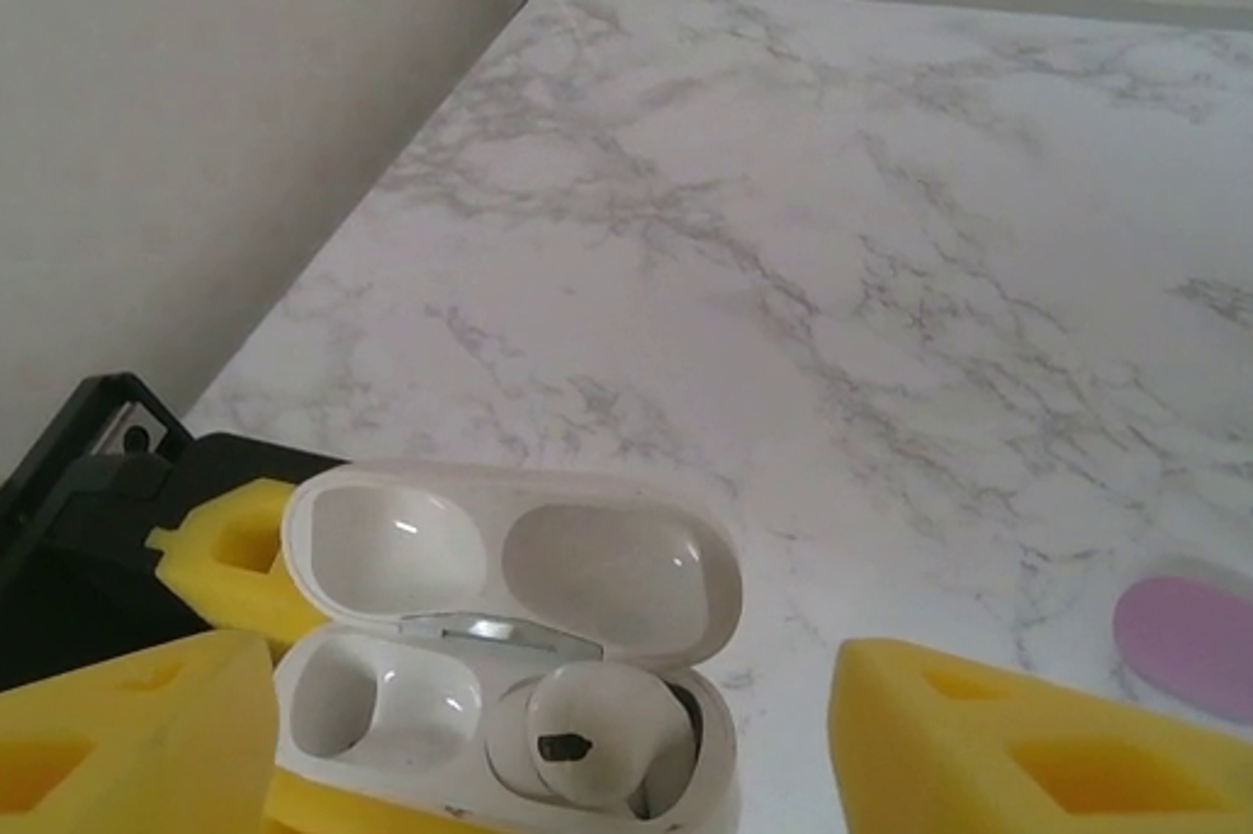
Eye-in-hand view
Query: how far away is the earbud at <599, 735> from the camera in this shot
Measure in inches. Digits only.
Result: 4.4
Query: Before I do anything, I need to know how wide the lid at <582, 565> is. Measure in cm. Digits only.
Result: 2.2
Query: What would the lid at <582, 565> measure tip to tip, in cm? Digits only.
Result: 5.9
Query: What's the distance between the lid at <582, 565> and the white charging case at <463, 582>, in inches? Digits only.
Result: 0.6
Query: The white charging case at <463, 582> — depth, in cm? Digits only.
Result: 12.3
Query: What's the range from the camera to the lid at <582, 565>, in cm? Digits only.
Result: 11.8
